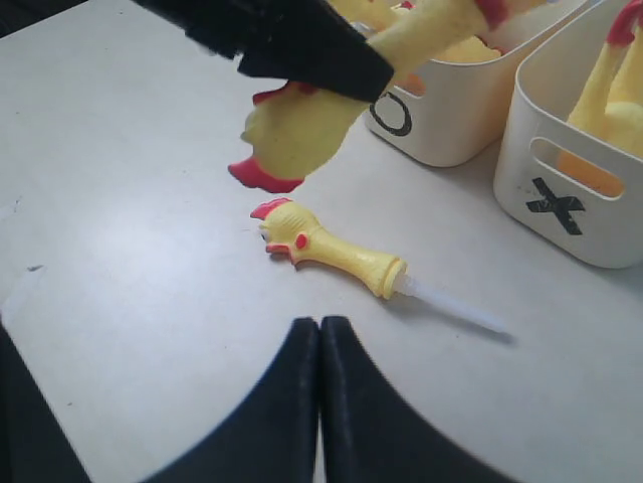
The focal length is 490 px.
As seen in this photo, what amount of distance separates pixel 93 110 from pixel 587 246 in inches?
23.98

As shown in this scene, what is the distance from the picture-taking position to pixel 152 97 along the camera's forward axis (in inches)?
26.61

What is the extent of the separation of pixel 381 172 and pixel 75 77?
1.545ft

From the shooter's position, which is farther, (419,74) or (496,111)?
(496,111)

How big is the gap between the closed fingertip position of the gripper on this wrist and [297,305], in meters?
0.347

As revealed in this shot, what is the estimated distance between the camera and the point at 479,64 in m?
0.433

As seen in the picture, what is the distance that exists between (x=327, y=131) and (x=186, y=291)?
0.964 ft

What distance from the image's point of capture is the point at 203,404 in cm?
41.4

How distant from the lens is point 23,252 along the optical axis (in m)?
0.526

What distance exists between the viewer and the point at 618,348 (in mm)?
418

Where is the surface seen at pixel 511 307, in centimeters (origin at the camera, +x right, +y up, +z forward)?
(17.2, -7.8, 44.8)

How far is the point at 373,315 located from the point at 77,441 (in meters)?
0.265

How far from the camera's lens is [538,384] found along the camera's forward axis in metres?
0.404

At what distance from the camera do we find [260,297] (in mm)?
471

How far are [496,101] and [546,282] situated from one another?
0.587 feet

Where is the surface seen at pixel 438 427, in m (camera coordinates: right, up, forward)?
(0.093, -0.161, 0.390)

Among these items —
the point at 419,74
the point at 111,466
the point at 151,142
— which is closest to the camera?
the point at 111,466

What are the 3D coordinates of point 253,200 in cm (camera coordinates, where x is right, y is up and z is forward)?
(-7.3, 2.2, 54.8)

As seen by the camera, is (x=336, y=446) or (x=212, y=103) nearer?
(x=336, y=446)

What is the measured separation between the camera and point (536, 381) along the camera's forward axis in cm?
40.6

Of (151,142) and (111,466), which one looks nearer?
(111,466)

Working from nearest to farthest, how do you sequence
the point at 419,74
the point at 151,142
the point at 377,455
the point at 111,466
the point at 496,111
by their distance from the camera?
the point at 377,455 < the point at 111,466 < the point at 419,74 < the point at 496,111 < the point at 151,142

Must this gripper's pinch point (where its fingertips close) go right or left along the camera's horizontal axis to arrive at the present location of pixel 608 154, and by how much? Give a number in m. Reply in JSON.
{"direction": "right", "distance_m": 0.213}

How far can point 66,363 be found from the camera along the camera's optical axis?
1.459 feet

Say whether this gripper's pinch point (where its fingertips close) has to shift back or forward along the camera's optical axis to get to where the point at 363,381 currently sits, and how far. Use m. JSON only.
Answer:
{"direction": "back", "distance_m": 0.035}

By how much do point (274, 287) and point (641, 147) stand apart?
334 mm

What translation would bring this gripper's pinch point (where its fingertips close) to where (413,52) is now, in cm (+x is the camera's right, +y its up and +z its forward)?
(4.5, 11.2, 11.8)
